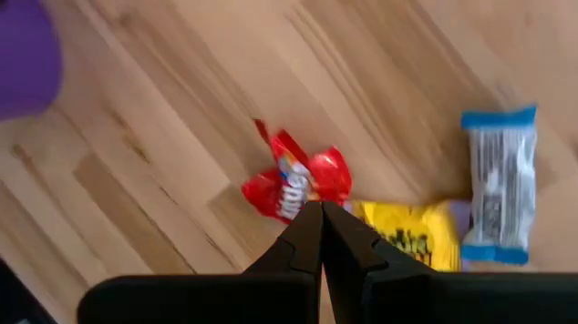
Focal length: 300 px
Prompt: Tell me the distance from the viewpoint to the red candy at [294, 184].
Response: about 17.4 centimetres

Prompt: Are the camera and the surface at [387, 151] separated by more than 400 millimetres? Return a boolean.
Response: false

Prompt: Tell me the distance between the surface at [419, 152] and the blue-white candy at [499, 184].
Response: about 4.3 centimetres

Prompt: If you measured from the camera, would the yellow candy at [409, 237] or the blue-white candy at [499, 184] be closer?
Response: the blue-white candy

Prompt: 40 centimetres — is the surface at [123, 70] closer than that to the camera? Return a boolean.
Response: true

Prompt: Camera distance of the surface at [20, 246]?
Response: about 32.8 centimetres

